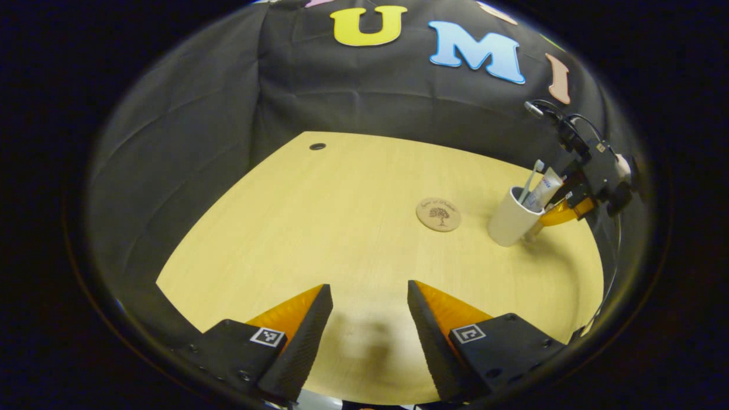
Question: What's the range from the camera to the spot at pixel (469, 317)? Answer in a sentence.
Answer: The spot at pixel (469, 317) lies at roughly 78 mm from the camera.

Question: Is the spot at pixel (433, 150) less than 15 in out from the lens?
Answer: no

